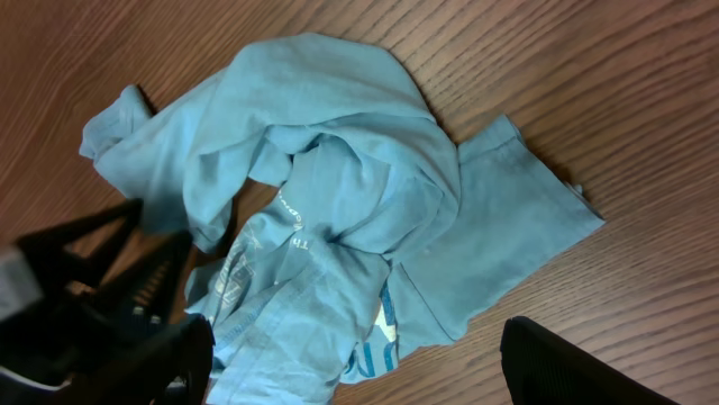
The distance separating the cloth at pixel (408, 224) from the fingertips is 6 in.
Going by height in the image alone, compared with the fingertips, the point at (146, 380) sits lower.
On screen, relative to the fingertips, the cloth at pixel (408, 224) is higher.
